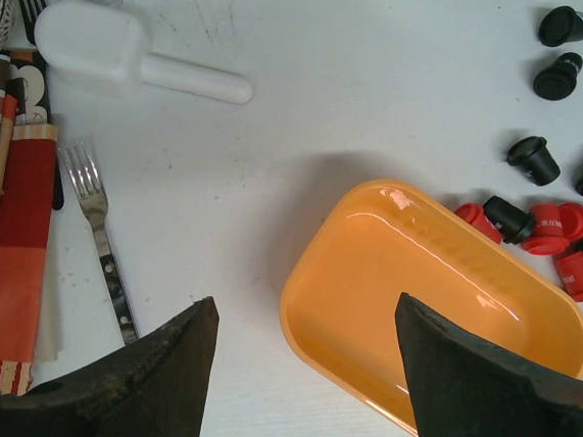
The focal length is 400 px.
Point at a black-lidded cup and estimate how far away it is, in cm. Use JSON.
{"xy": [516, 223], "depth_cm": 36.4}
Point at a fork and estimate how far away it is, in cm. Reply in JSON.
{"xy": [76, 156], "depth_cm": 35.8}
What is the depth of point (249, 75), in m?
0.38
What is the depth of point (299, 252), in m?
0.37
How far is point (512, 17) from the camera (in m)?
0.41
